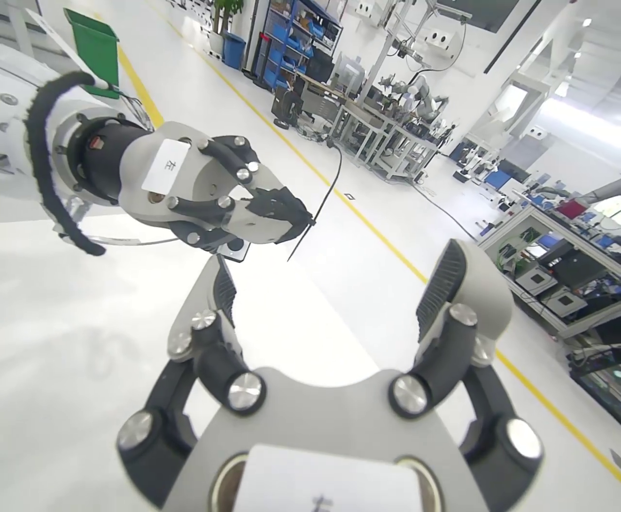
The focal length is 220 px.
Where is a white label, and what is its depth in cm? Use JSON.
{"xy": [167, 164], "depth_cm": 14.3}
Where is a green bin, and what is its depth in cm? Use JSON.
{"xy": [95, 40], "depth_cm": 162.3}
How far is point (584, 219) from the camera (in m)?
2.396
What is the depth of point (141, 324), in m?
0.320
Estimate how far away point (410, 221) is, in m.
3.018
